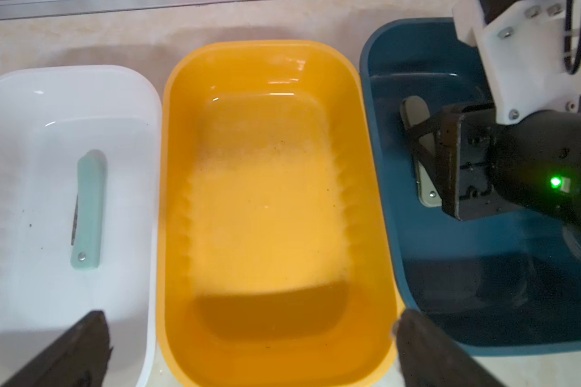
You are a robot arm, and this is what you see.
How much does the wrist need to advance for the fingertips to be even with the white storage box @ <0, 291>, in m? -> 0.113 meters
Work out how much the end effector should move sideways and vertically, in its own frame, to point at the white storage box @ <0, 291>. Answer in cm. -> 20.6 centimeters left, 12.0 centimeters down
